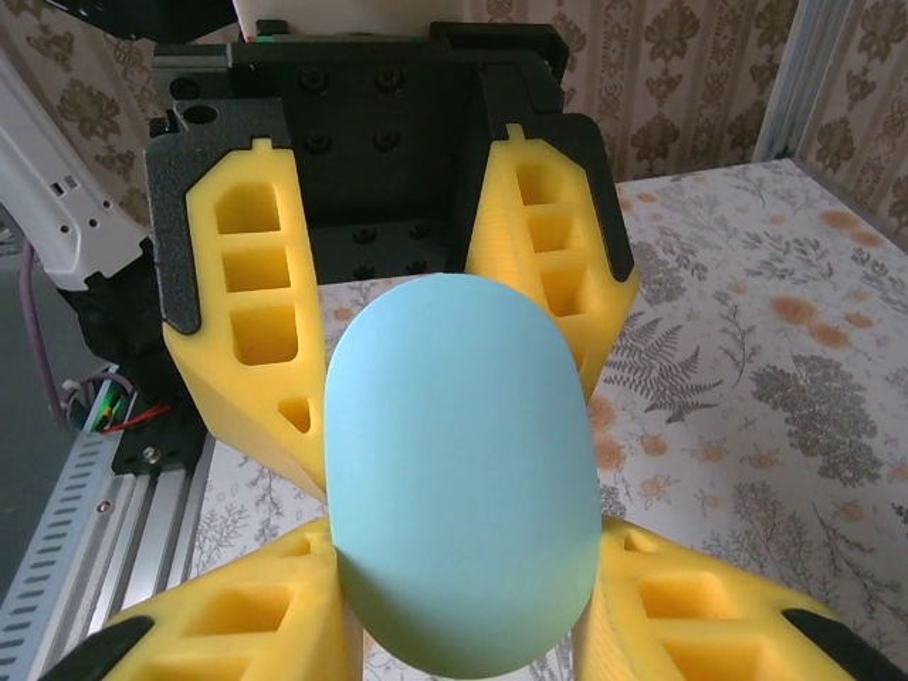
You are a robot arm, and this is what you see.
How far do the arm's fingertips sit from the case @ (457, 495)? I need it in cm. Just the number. 2.2
